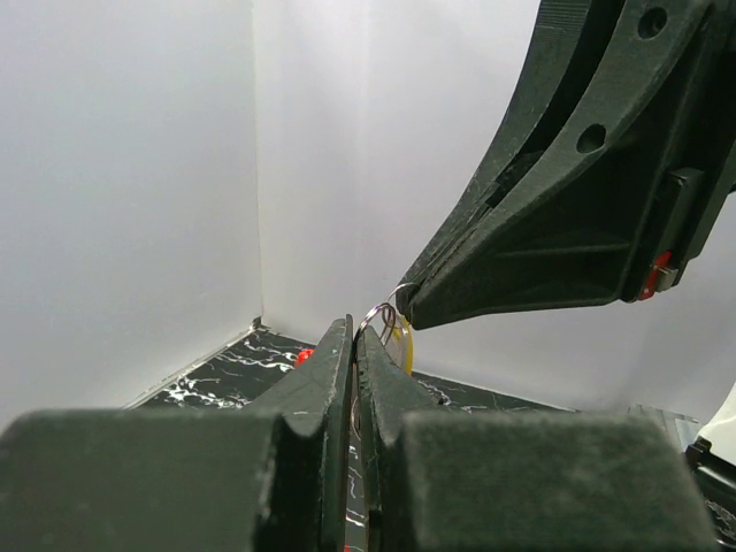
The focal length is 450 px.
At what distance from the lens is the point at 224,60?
2.620ft

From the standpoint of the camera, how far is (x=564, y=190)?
0.148 meters

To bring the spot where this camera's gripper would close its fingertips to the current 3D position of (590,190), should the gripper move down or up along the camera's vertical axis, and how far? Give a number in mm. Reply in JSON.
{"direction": "up", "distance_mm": 49}

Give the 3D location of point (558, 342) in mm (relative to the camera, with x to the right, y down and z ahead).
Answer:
(336, 106, 759)

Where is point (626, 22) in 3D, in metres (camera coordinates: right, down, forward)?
(0.078, -0.075, 0.130)

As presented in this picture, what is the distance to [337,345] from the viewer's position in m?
0.122

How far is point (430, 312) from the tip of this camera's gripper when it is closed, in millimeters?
28

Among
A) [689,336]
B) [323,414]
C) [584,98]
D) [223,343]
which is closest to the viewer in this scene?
[323,414]

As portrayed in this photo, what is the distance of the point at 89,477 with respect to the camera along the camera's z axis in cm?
3.1

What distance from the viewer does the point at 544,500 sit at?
0.030m

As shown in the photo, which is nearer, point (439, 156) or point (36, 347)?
point (36, 347)

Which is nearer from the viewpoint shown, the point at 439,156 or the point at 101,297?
the point at 101,297

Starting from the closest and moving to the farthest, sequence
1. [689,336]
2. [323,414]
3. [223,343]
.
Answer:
[323,414] → [689,336] → [223,343]

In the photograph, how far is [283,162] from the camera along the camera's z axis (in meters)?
0.891

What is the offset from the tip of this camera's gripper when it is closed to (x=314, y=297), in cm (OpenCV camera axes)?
(-9.3, 1.9, 80.3)

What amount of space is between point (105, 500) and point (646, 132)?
0.163 meters

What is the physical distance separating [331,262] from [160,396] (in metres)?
0.393

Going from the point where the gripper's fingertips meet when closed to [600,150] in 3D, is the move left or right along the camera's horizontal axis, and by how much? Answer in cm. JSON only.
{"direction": "right", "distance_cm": 7.3}

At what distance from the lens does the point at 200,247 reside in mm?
834

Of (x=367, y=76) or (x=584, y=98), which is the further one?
(x=367, y=76)

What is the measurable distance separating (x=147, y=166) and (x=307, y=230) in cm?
31.9

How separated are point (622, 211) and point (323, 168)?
0.745 metres

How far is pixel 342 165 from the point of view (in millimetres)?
837

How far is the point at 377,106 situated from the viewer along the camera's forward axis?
774 millimetres

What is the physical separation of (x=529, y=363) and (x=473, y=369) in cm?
10.3

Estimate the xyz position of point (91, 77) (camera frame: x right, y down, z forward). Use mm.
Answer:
(-363, -273, 603)

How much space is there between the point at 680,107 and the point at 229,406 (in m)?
0.711
